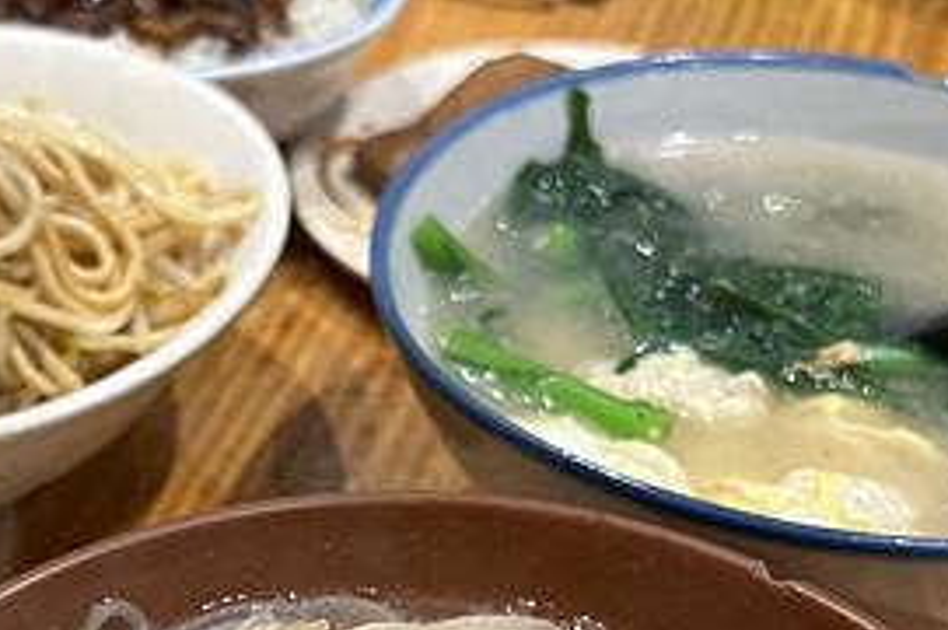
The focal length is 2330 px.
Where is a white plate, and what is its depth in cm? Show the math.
Location: (386, 110)
Endpoints: (295, 211), (627, 43)
Span in pixels = √((627 − 295)² + (211 − 43)²) = 372 px
Physical span ≈ 9.8 cm
Depth = focal length × physical span / span in pixels = 2330 × 9.8 / 372 = 61.4 cm
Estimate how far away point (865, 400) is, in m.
0.483
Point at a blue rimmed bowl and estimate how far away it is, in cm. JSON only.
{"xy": [288, 57], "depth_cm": 61.0}
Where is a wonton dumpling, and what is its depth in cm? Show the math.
Location: (820, 498)
Endpoints: (711, 488), (914, 512)
Span in pixels = √((914 − 711)² + (512 − 488)²) = 204 px
Physical span ≈ 3.9 cm
Depth = focal length × physical span / span in pixels = 2330 × 3.9 / 204 = 44.5 cm
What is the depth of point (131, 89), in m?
0.560
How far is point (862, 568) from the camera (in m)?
0.420
